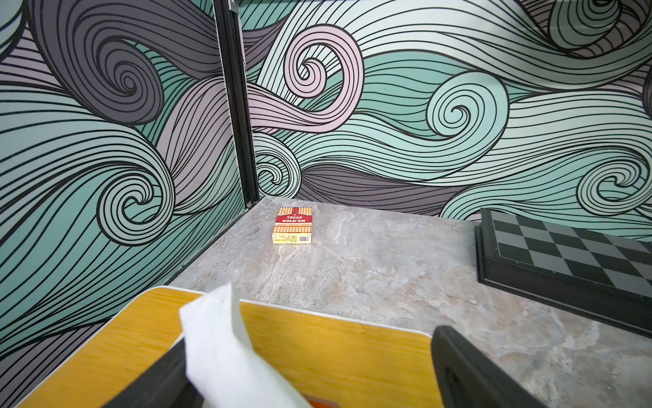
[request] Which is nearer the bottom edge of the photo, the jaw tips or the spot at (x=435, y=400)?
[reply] the spot at (x=435, y=400)
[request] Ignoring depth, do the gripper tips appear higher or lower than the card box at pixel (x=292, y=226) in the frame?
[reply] lower
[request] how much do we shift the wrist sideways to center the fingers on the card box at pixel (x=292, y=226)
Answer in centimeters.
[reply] left by 5.1
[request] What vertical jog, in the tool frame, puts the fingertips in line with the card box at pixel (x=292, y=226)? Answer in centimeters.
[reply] down by 11.7
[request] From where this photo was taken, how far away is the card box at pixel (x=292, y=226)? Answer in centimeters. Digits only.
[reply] 39.6
